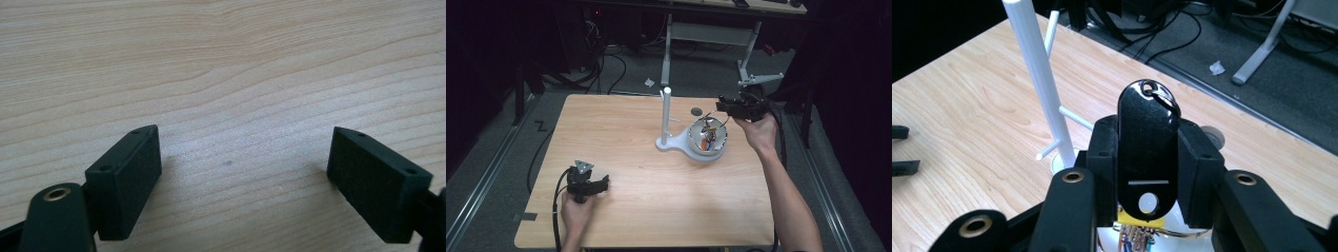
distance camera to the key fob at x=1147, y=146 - 95 mm
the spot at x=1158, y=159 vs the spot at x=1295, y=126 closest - the spot at x=1158, y=159
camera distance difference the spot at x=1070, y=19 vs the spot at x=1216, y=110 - 1163 mm
